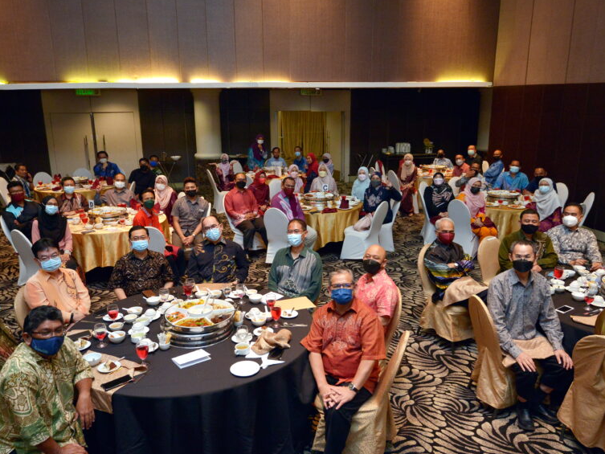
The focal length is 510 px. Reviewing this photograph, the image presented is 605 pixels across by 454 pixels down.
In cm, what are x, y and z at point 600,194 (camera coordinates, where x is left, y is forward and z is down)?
(-611, 1013, -66)

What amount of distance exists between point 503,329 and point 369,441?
151cm

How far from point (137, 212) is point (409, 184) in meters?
6.95

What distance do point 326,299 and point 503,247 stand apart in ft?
8.15

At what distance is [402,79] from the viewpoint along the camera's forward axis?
46.0 ft

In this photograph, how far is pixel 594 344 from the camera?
3.46 m

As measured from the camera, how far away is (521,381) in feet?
13.7

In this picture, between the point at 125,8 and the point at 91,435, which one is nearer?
the point at 91,435

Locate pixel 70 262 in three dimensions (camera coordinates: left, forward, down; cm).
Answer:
(297, 670, 46)

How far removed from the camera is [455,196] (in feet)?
31.7

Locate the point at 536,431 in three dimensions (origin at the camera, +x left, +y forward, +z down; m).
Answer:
(-1.98, 4.17, 1.72)

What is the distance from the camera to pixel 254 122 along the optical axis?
55.5 feet

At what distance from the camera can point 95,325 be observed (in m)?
3.95

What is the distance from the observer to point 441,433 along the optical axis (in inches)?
166

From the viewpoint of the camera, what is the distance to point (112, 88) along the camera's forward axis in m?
14.2

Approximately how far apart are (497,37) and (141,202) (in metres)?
11.0

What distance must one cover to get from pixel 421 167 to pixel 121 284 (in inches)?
395

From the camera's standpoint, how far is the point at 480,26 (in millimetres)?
14095

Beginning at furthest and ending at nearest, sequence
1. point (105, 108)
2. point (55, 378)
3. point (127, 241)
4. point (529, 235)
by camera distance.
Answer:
point (105, 108) → point (127, 241) → point (529, 235) → point (55, 378)

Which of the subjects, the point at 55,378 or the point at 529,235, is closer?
the point at 55,378

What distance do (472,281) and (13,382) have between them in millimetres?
4342

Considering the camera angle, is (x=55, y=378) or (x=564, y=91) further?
(x=564, y=91)

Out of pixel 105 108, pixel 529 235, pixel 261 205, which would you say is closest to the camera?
pixel 529 235
